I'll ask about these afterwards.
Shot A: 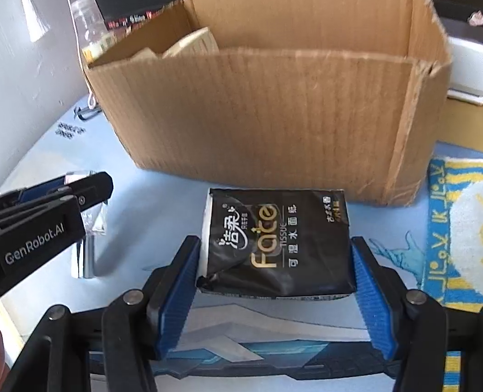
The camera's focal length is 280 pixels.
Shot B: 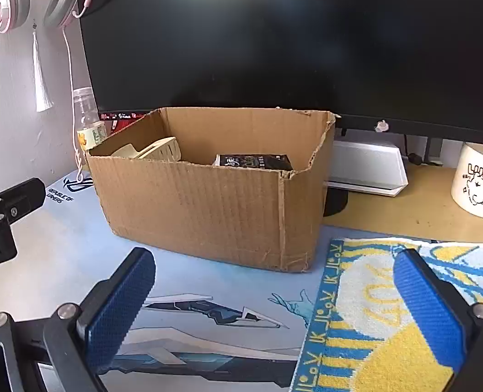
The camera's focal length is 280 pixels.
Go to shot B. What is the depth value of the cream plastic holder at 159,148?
Close to 31 centimeters.
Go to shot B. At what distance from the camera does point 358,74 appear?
The depth is 26 centimeters.
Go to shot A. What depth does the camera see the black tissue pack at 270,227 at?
Its depth is about 12 centimeters.
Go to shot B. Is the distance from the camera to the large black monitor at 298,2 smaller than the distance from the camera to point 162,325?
No
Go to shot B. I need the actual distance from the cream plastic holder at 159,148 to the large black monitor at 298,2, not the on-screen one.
It's about 22 centimeters.
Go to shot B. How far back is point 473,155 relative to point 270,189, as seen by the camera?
Close to 6 centimeters.
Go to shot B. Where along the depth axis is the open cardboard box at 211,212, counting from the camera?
Roughly 22 centimeters from the viewpoint.
